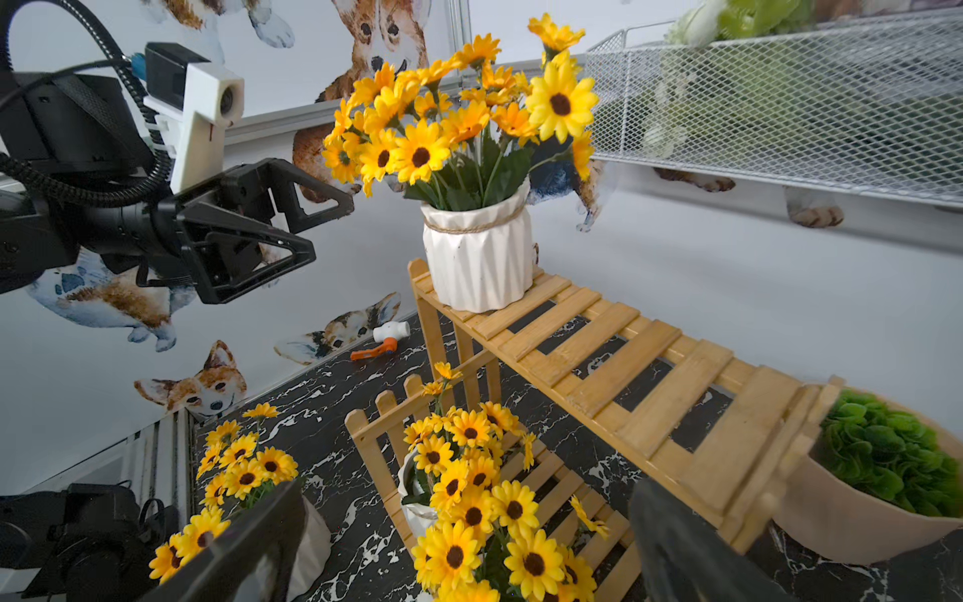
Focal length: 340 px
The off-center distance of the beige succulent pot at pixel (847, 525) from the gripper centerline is 34.7 cm to the right.
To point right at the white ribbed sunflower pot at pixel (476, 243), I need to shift 0.5 cm to the right and 1.5 cm up.
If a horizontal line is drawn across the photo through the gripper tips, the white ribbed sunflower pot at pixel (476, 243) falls above it.
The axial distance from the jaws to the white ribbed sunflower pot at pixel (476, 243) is 17.8 cm.
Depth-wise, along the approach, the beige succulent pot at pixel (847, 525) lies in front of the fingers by 13.2 cm.
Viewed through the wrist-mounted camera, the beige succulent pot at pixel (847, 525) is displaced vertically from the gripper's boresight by 21.8 cm down.
